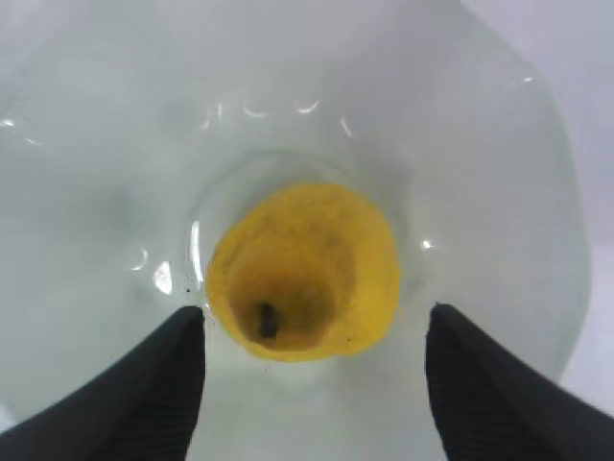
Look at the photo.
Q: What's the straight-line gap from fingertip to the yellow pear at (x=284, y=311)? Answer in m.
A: 0.015 m
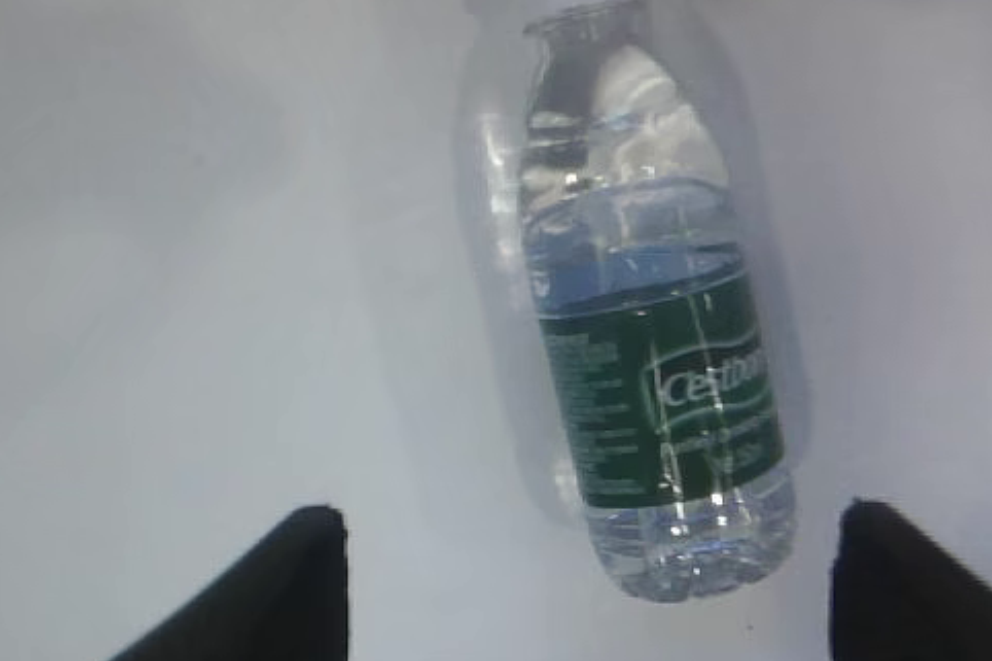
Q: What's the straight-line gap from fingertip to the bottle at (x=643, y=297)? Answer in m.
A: 0.140 m
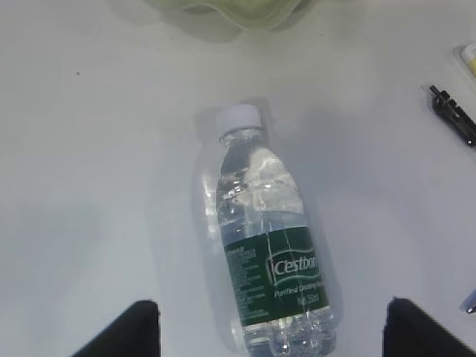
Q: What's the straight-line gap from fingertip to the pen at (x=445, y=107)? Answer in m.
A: 0.311 m
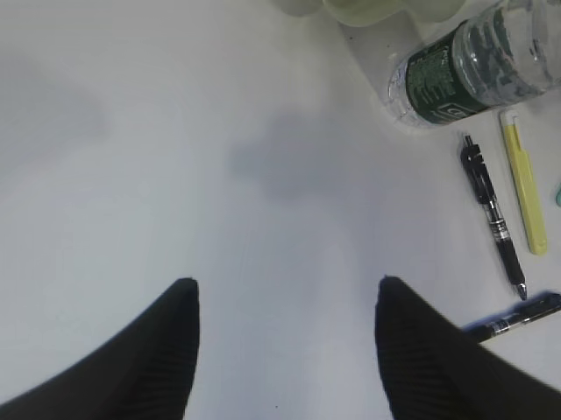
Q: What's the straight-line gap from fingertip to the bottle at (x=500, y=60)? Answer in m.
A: 0.195 m
